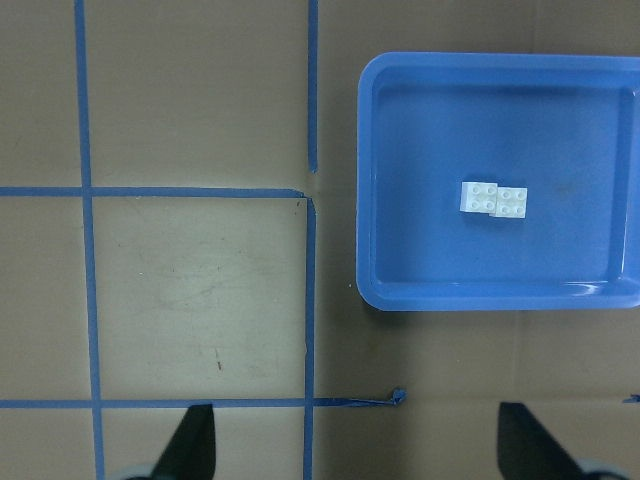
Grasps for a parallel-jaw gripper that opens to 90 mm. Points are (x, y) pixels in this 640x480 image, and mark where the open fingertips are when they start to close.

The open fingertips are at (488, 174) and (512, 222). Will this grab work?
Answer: Yes

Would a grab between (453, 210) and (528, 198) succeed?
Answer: Yes

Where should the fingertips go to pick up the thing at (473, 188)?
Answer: [[488, 224], [492, 173]]

